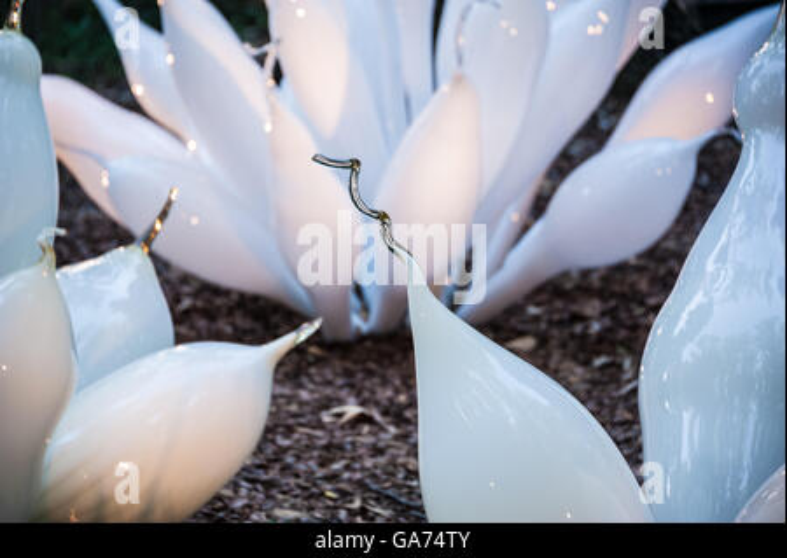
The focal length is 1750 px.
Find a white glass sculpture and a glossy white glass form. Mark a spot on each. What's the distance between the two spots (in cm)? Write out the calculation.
White glass sculpture: pixel (501, 424), depth ≈ 172.0 cm
Glossy white glass form: pixel (160, 431), depth ≈ 194.3 cm
Gap across the image ≈ 36.5 cm
Depth gap = 194.3 - 172.0 = 22.3 cm
Total distance = √(gap across the image² + depth gap²) = √(36.5² + 22.3²) = 42.8 cm
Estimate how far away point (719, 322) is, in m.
1.765
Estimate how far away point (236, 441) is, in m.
2.001
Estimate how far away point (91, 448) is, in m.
1.954
